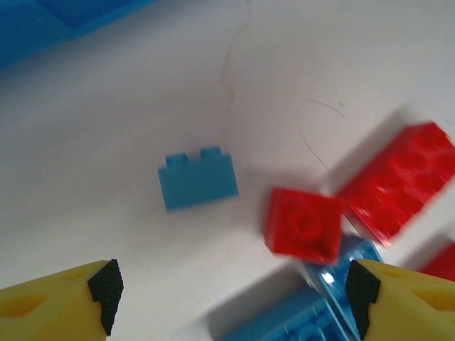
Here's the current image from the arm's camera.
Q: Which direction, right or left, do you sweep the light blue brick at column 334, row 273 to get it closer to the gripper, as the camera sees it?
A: left
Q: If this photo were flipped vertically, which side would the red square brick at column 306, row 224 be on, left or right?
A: right
